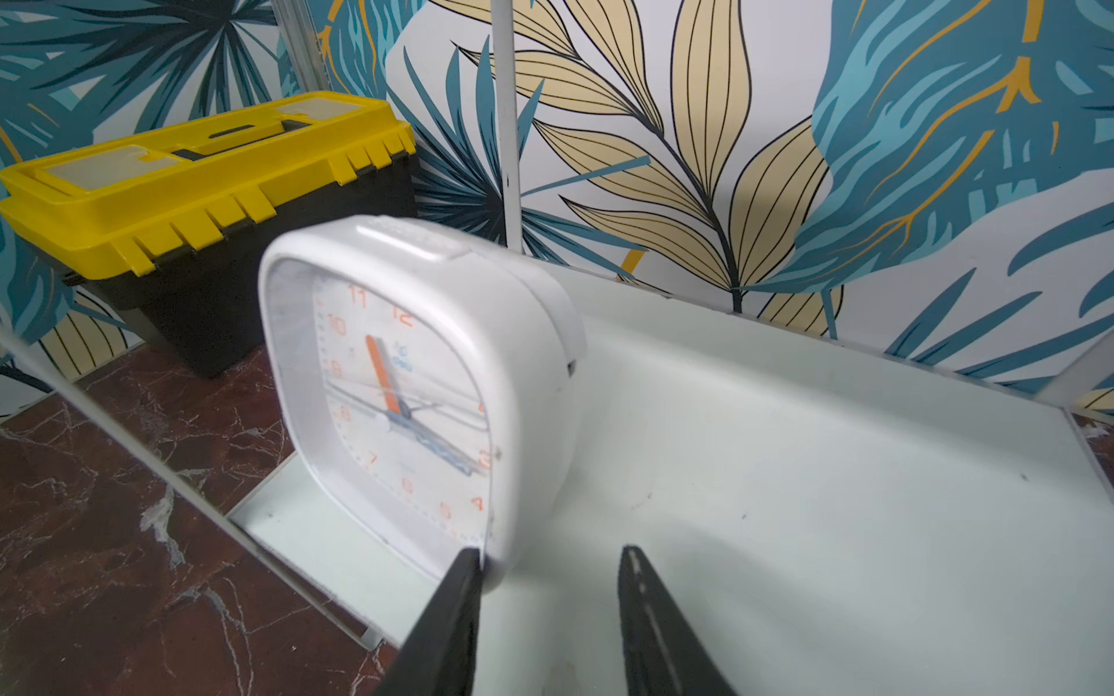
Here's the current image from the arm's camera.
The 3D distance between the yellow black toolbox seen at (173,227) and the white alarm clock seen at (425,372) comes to 37.7 centimeters.
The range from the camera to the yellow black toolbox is 33.0 centimeters.
